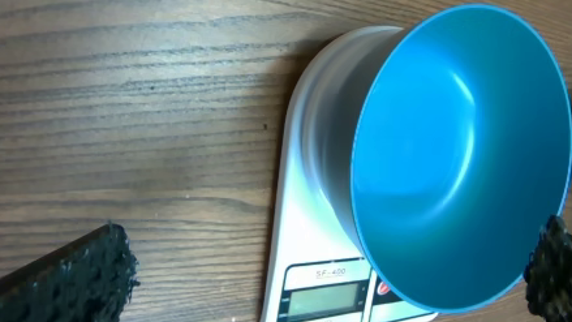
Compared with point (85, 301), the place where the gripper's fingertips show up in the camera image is higher.
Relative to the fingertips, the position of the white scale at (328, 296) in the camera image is lower.
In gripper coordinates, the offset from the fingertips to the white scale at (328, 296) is 0.3 inches to the left, 6.8 inches down and 5.0 inches forward.
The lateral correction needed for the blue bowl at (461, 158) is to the right.
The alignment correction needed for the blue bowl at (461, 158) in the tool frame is 3.5 inches to the right and 4.0 inches down.
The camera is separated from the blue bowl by 12.1 inches.
